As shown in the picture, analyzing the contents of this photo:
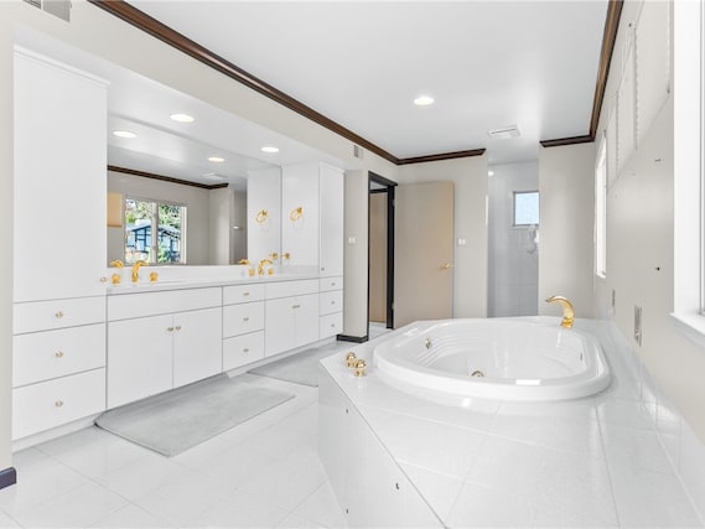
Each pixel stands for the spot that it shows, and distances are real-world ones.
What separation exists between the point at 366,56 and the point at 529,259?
403cm

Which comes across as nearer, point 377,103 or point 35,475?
point 35,475

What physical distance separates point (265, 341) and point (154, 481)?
180 centimetres

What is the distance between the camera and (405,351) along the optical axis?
7.17 ft

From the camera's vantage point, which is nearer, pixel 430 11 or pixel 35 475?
pixel 35 475

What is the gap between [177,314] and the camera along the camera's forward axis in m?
2.63

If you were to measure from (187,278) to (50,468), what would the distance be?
1711mm

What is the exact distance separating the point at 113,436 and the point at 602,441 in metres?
2.23

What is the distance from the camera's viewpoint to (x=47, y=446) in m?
1.97

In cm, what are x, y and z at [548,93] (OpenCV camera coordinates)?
(154, -135, 326)

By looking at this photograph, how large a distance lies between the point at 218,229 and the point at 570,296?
373 cm

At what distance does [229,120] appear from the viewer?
285 centimetres

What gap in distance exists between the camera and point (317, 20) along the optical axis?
223cm

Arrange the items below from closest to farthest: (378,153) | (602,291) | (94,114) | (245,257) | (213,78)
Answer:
1. (94,114)
2. (213,78)
3. (602,291)
4. (245,257)
5. (378,153)

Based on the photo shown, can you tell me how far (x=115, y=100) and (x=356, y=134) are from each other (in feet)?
7.87

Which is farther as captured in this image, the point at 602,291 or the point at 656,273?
the point at 602,291

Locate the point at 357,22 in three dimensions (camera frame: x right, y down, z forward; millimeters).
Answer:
(25, -1340, 2260)

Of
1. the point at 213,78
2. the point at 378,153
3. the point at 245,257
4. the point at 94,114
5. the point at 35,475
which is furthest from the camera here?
the point at 378,153

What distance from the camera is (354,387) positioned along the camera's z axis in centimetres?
152

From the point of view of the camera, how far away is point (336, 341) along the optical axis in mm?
4688

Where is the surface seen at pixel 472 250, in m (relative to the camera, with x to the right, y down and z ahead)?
(1.46, -0.17, 5.03)

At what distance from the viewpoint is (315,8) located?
2.12 m

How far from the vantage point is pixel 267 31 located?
7.64 feet
